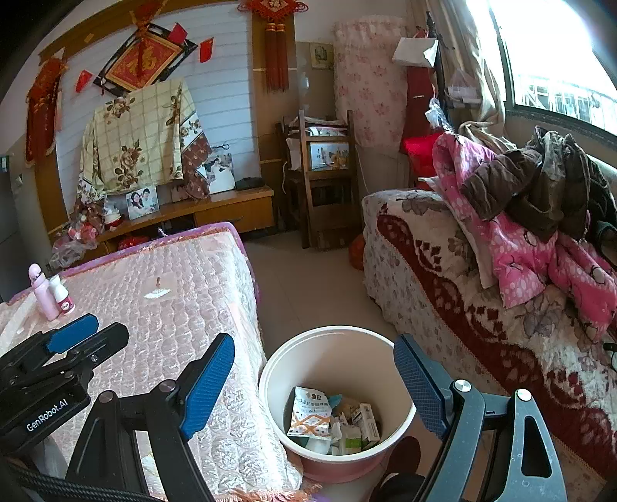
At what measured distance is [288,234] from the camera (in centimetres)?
184.0

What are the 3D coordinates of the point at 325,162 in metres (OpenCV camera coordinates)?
(0.091, -0.701, 1.387)

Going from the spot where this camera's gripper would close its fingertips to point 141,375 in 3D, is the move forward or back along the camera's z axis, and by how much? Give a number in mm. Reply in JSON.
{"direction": "forward", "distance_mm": 136}

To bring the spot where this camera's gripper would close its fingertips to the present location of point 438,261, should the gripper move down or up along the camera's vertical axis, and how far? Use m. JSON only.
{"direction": "up", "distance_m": 0.069}

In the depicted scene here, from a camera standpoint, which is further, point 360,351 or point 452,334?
point 452,334

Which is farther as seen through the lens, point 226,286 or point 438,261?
point 438,261

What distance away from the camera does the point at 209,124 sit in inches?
53.89

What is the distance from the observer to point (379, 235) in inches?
32.74

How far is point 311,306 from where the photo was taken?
3.617 feet

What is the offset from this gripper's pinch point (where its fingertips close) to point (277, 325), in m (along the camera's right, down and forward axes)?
(-0.146, 0.188, 0.883)

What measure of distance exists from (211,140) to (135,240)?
90.3cm

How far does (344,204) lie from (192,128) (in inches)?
45.57

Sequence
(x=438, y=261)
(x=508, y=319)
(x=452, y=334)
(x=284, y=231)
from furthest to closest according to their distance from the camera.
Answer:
1. (x=284, y=231)
2. (x=438, y=261)
3. (x=452, y=334)
4. (x=508, y=319)

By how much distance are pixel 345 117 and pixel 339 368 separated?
157.2 cm

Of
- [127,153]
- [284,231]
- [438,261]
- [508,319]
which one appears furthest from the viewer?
[284,231]

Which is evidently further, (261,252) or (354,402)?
(261,252)

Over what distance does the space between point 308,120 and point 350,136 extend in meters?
0.286

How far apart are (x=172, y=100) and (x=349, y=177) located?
4.436 ft

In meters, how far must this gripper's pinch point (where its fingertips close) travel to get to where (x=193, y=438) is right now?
0.211

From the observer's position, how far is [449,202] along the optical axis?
21.82 inches

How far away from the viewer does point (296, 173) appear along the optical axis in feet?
4.741

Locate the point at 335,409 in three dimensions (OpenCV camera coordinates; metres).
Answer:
(0.060, 0.325, 0.506)

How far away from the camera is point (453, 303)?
1.613 feet

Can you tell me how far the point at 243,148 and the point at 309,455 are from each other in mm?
1832

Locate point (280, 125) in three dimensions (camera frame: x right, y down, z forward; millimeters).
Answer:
(-232, -1136, 1556)

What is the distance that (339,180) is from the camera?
1.466m

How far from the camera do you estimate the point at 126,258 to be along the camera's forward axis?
64.8 centimetres
